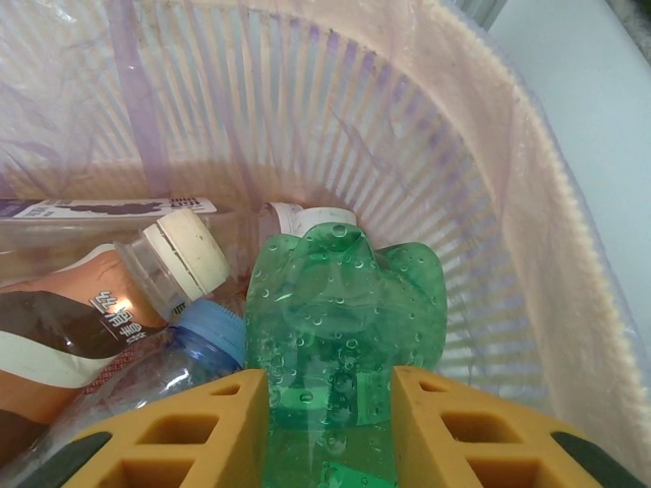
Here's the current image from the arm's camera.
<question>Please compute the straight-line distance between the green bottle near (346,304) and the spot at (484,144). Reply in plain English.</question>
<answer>Somewhere around 52 millimeters.</answer>
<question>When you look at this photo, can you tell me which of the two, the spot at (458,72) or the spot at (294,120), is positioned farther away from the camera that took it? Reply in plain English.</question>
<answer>It's the spot at (294,120).</answer>
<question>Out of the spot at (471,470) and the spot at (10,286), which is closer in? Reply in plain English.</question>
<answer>The closer one is the spot at (471,470).</answer>
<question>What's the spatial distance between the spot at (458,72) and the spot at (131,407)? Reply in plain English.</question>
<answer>Roughly 127 millimeters in a straight line.</answer>
